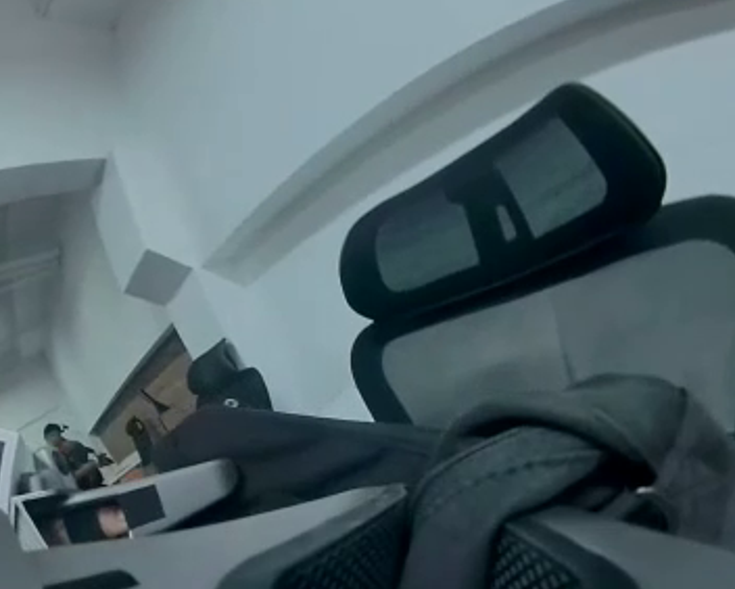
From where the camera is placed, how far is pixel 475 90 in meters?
0.79

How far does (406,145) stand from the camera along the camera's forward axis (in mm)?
923

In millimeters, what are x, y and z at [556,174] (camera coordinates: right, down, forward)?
(165, -114, 247)

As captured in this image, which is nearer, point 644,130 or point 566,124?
point 566,124

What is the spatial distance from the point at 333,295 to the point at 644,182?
1039 mm

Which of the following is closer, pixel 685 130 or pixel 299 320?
pixel 685 130

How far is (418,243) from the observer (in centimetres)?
36.8

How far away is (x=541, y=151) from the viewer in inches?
10.16

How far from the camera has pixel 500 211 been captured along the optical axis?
303 millimetres

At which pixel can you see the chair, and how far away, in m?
(510, 207), 0.294 m

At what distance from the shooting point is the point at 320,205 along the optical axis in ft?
3.64

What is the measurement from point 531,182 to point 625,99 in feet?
2.38

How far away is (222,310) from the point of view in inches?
50.02

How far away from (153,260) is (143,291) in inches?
9.43

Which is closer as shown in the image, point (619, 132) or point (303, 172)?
point (619, 132)

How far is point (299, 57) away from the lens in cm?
90.1

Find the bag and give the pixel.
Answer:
(575, 435)

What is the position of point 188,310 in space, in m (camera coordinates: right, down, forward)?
(-0.783, 0.052, 1.333)

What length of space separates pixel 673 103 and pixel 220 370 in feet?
5.62
